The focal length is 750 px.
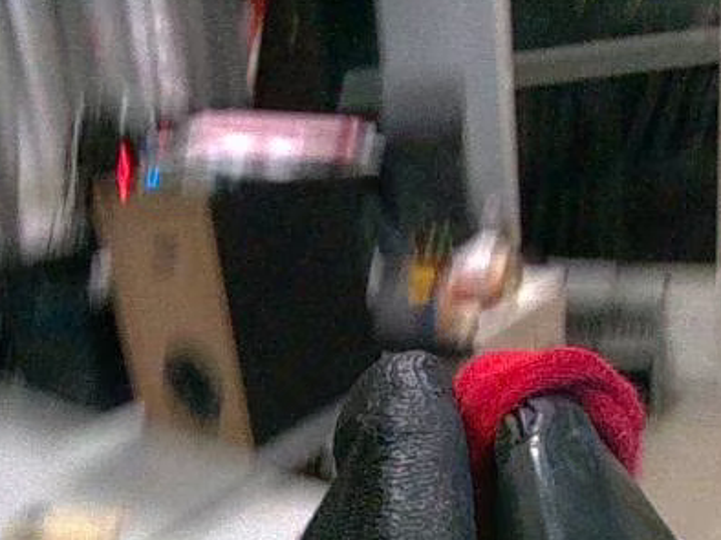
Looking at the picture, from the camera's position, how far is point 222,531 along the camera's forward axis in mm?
817

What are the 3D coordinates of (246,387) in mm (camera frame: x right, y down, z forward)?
(-134, 139, 882)

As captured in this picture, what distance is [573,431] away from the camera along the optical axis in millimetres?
73

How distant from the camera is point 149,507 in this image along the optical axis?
2.913 feet

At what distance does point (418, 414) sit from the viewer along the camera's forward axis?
0.074 metres

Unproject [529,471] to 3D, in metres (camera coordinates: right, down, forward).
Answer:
(0.016, 0.019, 0.068)

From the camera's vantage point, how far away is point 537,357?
84 millimetres

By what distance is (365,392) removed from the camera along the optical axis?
0.273 feet

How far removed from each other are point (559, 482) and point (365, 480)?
18 mm

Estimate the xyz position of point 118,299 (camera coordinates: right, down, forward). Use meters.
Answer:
(-0.313, 0.040, 0.983)

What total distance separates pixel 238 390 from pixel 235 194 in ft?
0.745

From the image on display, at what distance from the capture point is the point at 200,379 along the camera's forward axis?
917mm

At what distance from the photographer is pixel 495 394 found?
80 mm

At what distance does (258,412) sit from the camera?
2.936ft
